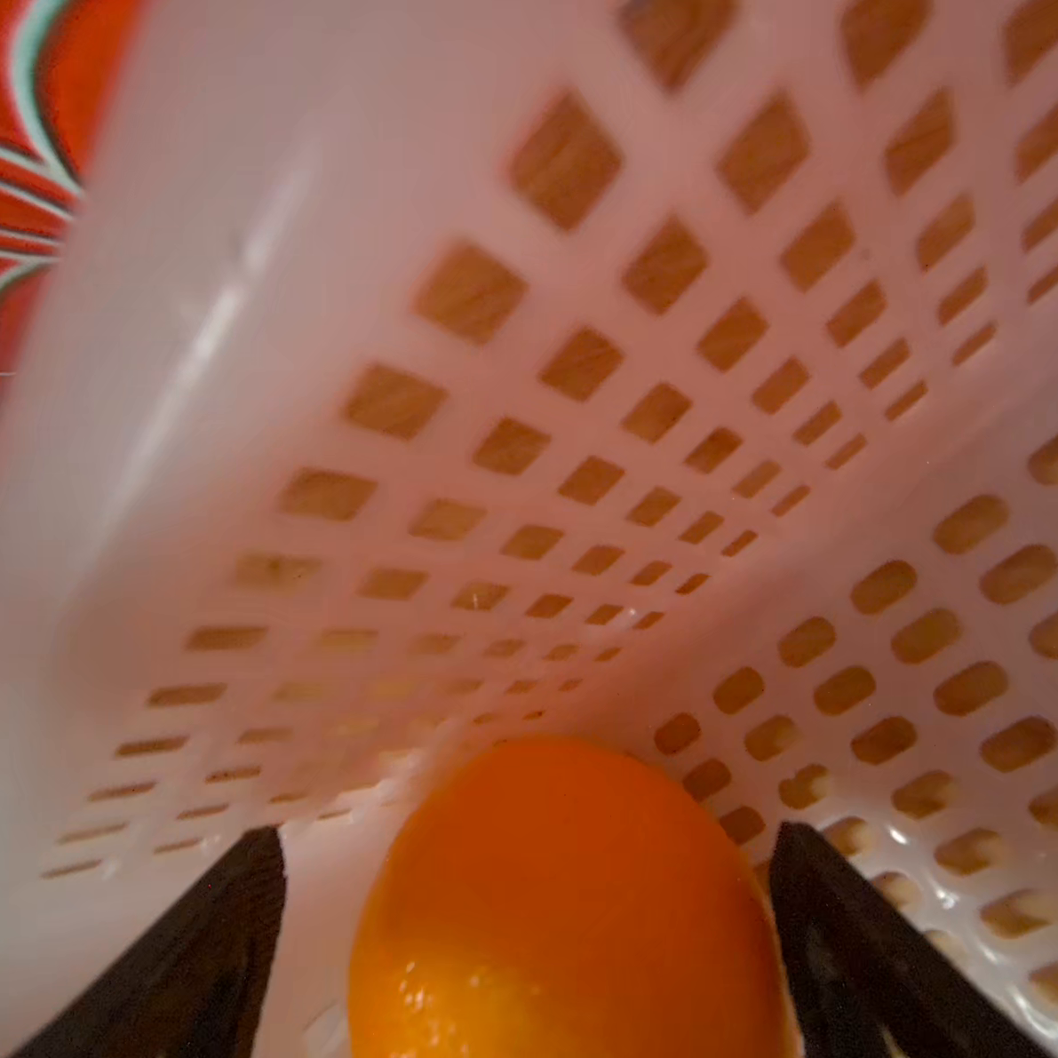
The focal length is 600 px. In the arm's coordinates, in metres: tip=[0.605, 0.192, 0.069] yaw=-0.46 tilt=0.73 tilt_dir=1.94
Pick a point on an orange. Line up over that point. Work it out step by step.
Orange: at (564, 922)
Where the gripper would land: (535, 860)
Offset right in the picture ~ 0.010 m
Offset up in the picture ~ -0.002 m
Picture right, in the arm's axes = (cos(yaw), sin(yaw)) = (cos(-0.46), sin(-0.46)) = (0.896, -0.444)
Picture up, in the arm's axes = (-sin(yaw), cos(yaw)) = (0.444, 0.896)
Move = offset right * picture right + offset up * picture up = 0.010 * (0.896, -0.444) + (-0.002) * (0.444, 0.896) = (0.008, -0.006) m
New position = tip + move = (0.605, 0.192) + (0.008, -0.006) = (0.613, 0.186) m
Length of the move = sqrt(0.008**2 + (-0.006)**2) = 0.010 m
Lined up before the move (within 0.02 m)? 0.010 < 0.02, so yes
